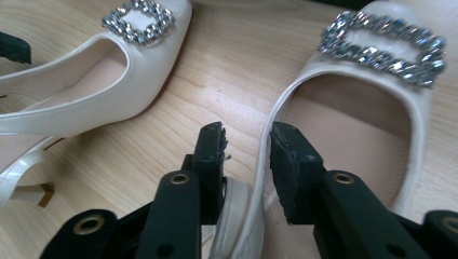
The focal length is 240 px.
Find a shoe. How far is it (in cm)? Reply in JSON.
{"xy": [353, 101], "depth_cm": 15.3}
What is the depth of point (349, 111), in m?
0.15
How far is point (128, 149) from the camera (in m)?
0.19
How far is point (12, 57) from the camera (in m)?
0.24
